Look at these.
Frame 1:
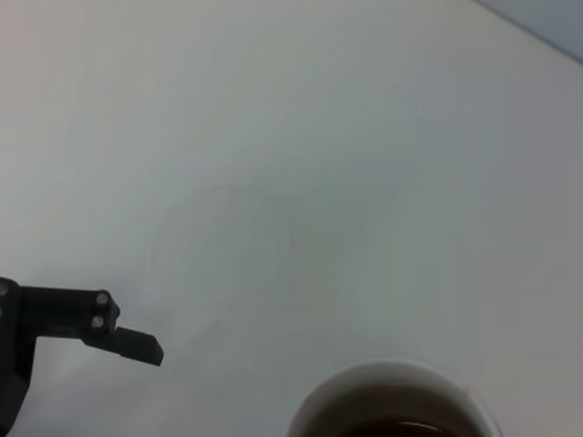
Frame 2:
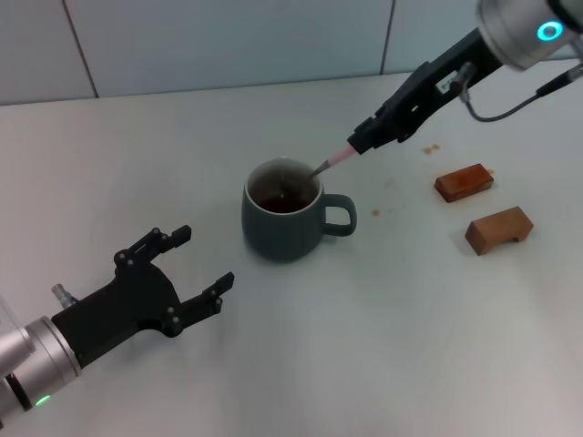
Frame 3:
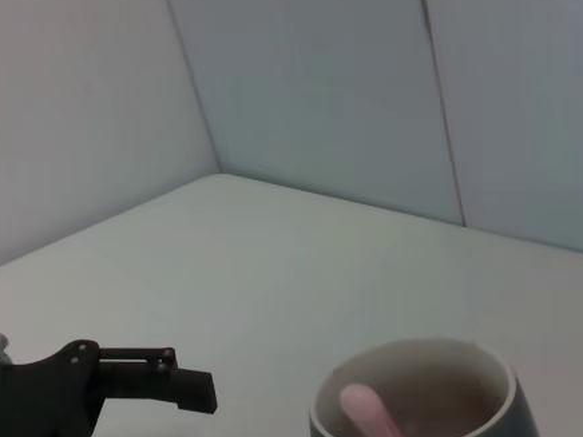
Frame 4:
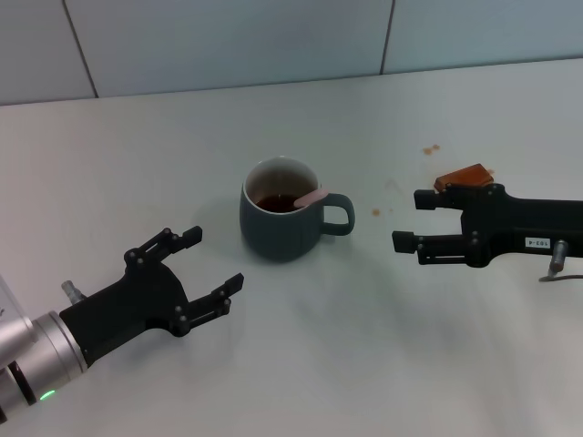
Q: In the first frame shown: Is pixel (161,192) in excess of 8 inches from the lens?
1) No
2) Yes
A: 2) Yes
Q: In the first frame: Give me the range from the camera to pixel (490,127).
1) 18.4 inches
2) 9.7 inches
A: 1) 18.4 inches
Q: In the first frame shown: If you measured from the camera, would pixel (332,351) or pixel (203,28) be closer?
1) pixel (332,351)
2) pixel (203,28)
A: 1) pixel (332,351)
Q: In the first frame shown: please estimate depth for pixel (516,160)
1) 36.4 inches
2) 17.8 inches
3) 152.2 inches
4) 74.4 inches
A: 2) 17.8 inches
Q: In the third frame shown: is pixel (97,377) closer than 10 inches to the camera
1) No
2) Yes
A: 1) No
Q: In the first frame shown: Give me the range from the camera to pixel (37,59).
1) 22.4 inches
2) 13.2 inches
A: 1) 22.4 inches
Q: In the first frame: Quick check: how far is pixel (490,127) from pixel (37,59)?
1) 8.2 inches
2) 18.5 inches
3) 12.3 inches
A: 3) 12.3 inches
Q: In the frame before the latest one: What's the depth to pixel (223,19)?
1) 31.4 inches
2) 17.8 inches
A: 1) 31.4 inches
